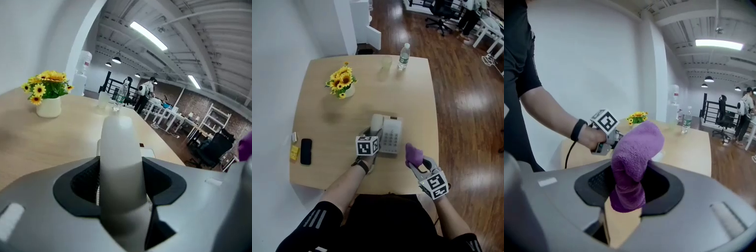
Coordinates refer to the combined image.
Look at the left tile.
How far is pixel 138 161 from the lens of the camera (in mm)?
104

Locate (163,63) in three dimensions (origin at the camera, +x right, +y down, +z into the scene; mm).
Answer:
(1962, -3107, 3244)

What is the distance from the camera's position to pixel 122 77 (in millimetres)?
5128

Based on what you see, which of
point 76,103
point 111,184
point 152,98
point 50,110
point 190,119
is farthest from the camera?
point 190,119

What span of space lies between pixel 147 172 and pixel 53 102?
350 mm

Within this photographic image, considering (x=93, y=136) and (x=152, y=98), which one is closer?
(x=93, y=136)

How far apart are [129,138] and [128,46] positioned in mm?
4812

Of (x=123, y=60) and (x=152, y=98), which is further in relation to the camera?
(x=123, y=60)

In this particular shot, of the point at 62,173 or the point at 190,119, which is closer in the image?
the point at 62,173

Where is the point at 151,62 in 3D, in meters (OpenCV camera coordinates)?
(1.532, -3.548, 3.754)

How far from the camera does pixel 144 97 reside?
9.386ft

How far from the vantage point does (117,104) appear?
57.7 cm

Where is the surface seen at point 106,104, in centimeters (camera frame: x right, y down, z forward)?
(-13.3, -14.5, 52.3)

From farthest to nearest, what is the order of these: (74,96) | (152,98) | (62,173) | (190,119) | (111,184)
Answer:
(190,119)
(152,98)
(74,96)
(111,184)
(62,173)

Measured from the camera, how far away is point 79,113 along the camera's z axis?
0.355 meters

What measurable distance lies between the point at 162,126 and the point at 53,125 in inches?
142.15

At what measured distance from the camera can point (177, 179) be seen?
0.192 ft

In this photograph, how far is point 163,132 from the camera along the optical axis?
2894mm

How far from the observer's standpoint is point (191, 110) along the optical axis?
3809 mm

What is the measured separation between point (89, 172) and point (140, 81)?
21.121 feet

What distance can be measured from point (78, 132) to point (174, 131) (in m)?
4.100

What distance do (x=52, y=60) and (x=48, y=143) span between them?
3.084 feet

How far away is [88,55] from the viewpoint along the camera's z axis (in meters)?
1.101
